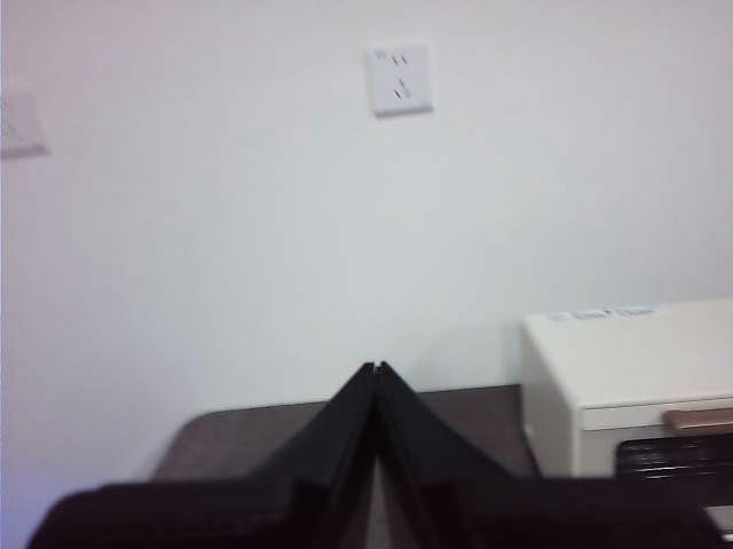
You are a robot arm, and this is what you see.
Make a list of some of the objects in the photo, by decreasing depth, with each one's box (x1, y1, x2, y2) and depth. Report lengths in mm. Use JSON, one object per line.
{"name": "white wall switch", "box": [0, 92, 48, 159], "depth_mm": 755}
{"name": "white wall switch", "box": [366, 43, 433, 117], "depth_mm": 735}

